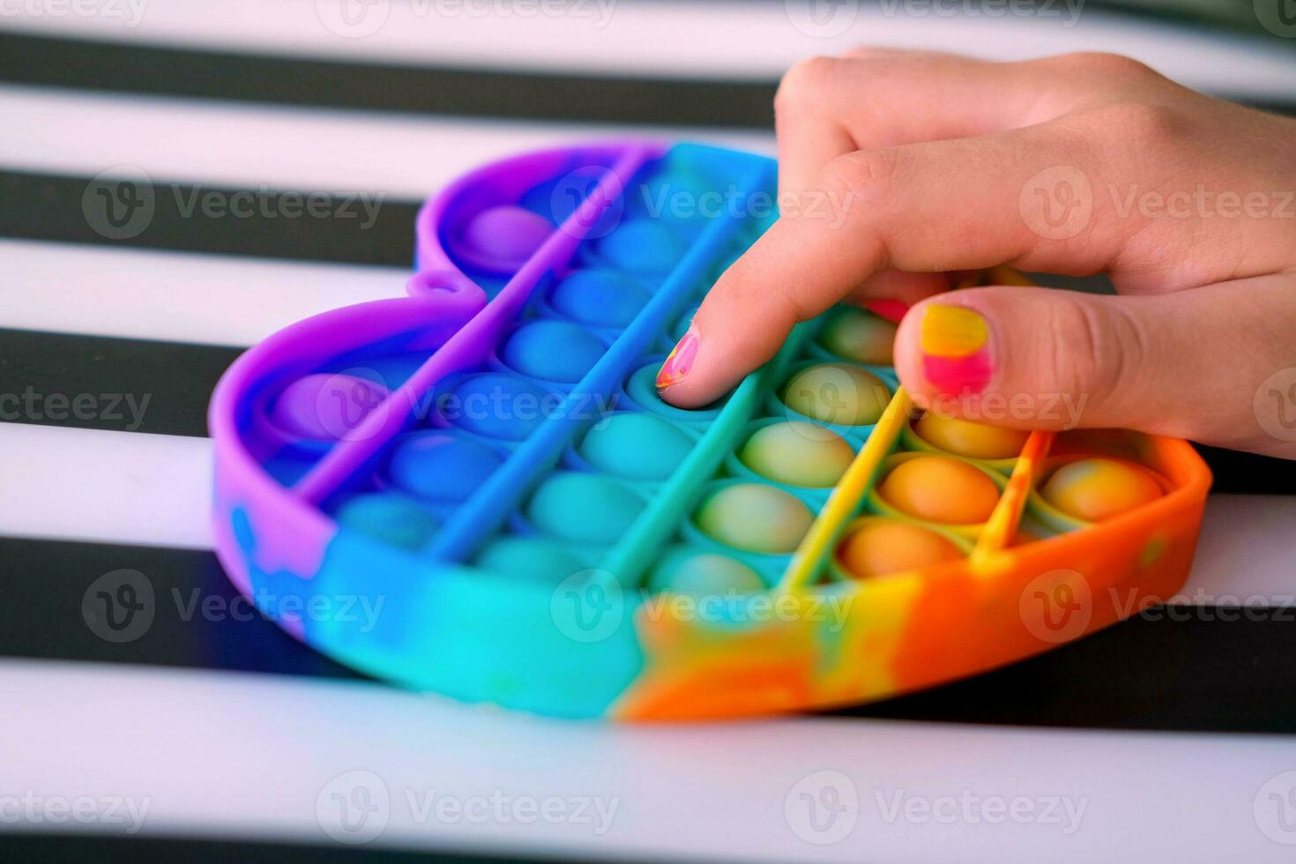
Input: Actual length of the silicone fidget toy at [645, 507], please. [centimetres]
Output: 12.0
